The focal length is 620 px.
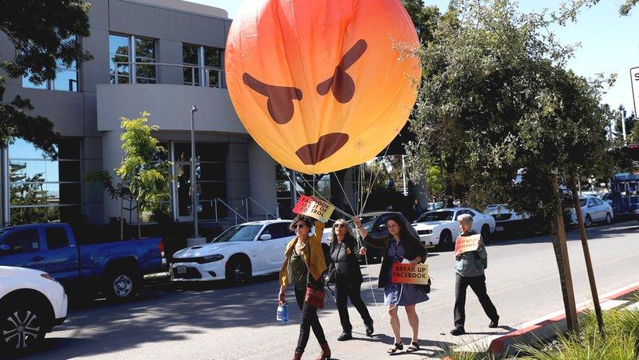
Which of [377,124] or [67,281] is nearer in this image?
[377,124]

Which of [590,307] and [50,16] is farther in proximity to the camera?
[50,16]

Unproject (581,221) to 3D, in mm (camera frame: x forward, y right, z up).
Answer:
(6567, 2803, -444)

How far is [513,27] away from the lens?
598 cm

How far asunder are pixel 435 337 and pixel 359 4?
4464 mm

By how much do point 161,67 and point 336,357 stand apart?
62.7 feet

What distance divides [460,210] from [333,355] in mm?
16757

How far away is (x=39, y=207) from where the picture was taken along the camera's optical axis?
21896 millimetres

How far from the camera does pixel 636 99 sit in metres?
8.52

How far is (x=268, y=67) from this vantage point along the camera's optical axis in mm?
6906

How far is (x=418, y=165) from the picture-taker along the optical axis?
6.29m

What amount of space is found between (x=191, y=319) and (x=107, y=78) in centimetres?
1496

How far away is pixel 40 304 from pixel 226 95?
15272 millimetres

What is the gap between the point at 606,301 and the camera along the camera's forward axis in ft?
29.3

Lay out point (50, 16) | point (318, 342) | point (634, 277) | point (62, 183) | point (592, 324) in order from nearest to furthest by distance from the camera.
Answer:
point (592, 324) → point (318, 342) → point (634, 277) → point (50, 16) → point (62, 183)

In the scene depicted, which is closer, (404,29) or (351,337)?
(404,29)

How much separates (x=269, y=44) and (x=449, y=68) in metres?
2.10

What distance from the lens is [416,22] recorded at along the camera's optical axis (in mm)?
27170

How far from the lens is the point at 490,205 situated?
6.45 metres

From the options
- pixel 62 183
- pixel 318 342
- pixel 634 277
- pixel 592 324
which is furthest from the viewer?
pixel 62 183

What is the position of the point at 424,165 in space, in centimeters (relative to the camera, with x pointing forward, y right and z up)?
(634, 108, 15)

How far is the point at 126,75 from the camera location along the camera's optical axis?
2373cm

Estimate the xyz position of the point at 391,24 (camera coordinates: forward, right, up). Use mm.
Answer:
(7023, 828, 1772)
